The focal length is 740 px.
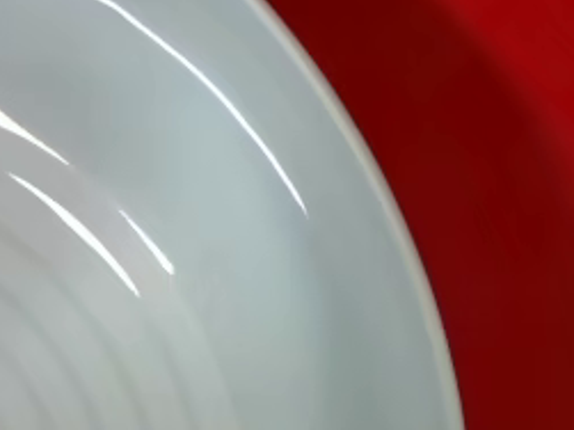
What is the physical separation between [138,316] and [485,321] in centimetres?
5.1

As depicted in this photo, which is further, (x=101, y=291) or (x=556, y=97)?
(x=101, y=291)

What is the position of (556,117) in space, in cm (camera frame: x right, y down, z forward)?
(3.7, -1.3, 9.7)

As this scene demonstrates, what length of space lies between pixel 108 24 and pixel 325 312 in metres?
0.050

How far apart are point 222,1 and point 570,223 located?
56mm

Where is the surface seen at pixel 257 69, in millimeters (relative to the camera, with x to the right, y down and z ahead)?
(-3, -20, 104)

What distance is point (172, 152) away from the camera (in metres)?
0.111

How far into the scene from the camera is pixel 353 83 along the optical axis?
0.103m

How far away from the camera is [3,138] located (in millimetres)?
119

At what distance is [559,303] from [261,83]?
51mm

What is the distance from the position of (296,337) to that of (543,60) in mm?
52

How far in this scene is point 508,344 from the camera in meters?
0.102

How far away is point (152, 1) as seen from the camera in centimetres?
10.8

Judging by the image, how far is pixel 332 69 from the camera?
0.104 metres

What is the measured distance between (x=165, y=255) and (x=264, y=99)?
2.7 cm

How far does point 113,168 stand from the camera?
114 mm

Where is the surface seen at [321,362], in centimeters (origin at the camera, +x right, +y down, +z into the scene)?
(0.5, 2.1, 10.7)

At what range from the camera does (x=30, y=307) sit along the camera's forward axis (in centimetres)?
12.0

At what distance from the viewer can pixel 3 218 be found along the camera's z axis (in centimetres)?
12.0
